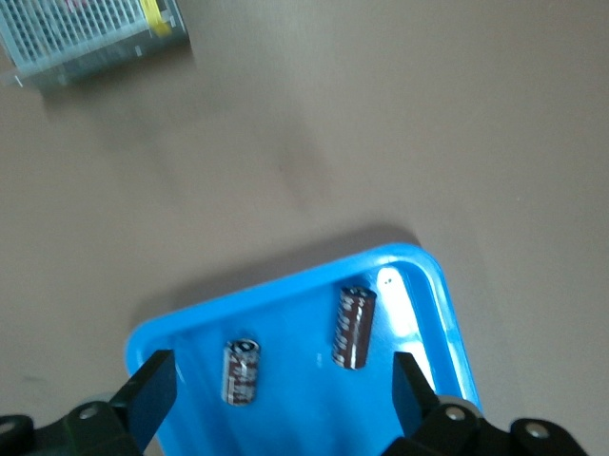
Input: lateral delta fingertips to the dark cylindrical capacitor at (356,309)
(a) 4.8 centimeters to the left
(b) 4.8 centimeters to the right
Output: b
Input: How far forward, along the gripper's axis, is the dark cylindrical capacitor at (356,309) from the tips of the jaws?
(a) 12.0 centimeters
(b) 7.8 centimeters
Output: a
